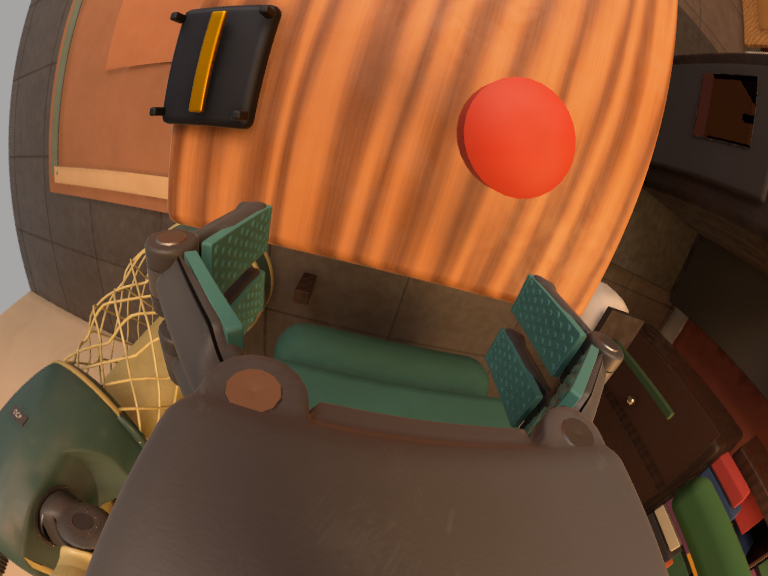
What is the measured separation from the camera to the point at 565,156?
17.4 centimetres

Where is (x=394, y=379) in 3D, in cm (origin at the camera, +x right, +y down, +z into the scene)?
(3.2, 28.2, 89.5)

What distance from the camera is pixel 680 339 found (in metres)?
1.28

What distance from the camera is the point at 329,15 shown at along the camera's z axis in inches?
8.06

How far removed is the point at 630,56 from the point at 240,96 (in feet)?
1.48

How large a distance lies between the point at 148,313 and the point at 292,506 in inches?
35.16

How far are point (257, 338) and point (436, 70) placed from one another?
146.5cm

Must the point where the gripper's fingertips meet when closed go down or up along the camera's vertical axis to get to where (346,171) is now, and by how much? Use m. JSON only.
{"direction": "up", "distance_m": 0.119}

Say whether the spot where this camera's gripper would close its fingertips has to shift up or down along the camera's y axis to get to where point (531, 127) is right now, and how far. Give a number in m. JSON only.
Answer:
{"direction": "up", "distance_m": 0.108}

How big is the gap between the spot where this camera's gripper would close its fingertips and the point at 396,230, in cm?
19.7

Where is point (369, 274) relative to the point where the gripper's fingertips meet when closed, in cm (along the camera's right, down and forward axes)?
(-6.4, -5.8, 112.8)

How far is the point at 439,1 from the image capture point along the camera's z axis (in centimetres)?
19.6

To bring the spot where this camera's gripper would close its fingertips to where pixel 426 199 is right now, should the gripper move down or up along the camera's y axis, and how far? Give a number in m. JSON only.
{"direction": "up", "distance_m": 0.093}

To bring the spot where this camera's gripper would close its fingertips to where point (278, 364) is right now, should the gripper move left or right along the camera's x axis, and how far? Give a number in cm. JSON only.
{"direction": "left", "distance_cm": 2.0}

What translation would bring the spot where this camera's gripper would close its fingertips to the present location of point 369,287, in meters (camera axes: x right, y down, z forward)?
(-0.066, -0.004, 1.158)

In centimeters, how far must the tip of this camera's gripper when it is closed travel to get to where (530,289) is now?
6.0

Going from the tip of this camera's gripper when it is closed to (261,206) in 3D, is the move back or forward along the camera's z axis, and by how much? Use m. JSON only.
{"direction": "back", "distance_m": 0.025}

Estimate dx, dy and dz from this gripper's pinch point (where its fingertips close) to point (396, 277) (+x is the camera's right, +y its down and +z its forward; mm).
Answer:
(49, -46, 1134)

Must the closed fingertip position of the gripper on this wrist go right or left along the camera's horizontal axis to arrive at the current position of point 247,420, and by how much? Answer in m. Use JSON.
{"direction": "left", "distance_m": 0.020}

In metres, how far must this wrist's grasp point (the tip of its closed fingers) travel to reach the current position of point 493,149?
0.12
